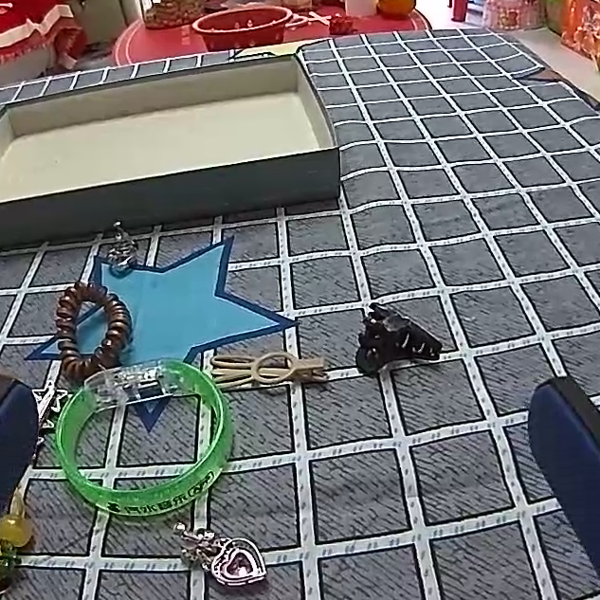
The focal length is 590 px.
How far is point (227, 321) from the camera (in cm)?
28.8
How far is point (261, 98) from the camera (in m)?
0.536
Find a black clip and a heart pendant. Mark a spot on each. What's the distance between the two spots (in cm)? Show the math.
Black clip: pixel (392, 336), depth: about 24.8 cm
Heart pendant: pixel (236, 559), depth: about 17.7 cm
Offset across the image: about 9.2 cm
Depth offset = 24.8 - 17.7 = 7.1 cm
Distance = sqrt(offset across the image^2 + depth offset^2) = sqrt(9.2^2 + 7.1^2) = 11.6 cm
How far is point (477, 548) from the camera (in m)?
0.171
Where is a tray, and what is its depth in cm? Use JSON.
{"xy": [146, 201], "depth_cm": 35.8}
